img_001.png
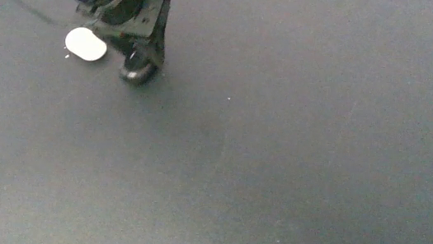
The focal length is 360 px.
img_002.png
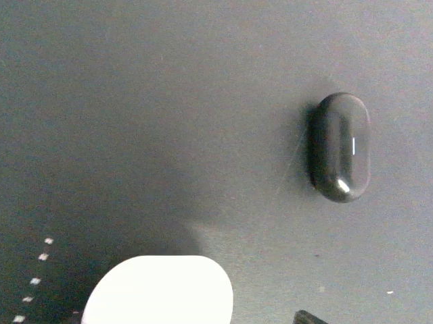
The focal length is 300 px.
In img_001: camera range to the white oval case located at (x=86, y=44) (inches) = 18.3
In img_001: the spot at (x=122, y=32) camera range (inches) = 14.1
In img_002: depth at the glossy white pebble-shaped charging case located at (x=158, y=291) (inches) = 3.8
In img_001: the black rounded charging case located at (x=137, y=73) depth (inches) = 16.8
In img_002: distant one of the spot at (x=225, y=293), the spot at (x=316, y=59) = spot at (x=316, y=59)
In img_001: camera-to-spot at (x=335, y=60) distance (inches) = 16.8
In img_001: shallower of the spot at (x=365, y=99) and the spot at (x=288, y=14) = spot at (x=365, y=99)
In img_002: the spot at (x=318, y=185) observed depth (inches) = 7.1
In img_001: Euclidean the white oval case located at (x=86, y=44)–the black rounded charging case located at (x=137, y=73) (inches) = 3.9
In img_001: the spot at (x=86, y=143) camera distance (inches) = 15.6
